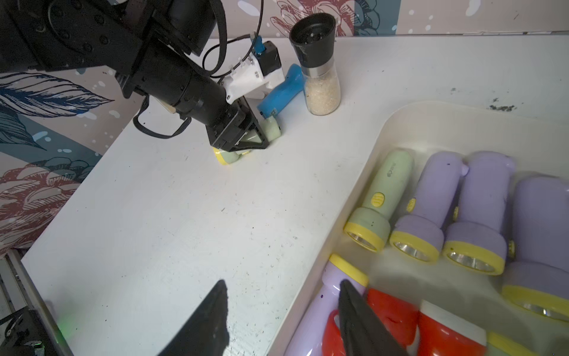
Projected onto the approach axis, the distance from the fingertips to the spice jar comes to 269mm.
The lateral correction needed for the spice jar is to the right.
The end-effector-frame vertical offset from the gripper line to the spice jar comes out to 131mm up.
